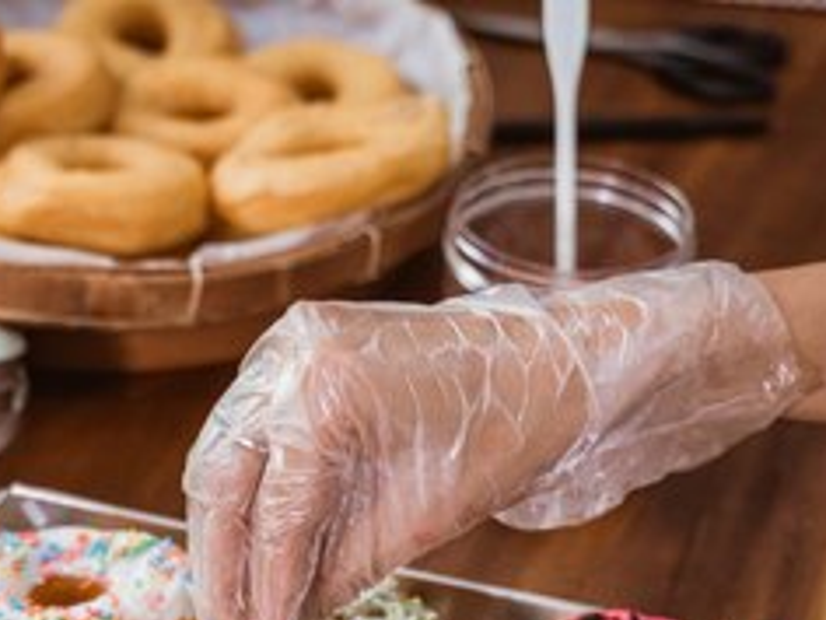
Operator: How much distance separates the camera from the transparent plastic glove @ (463, 432)?
Robot: About 106.9 cm.
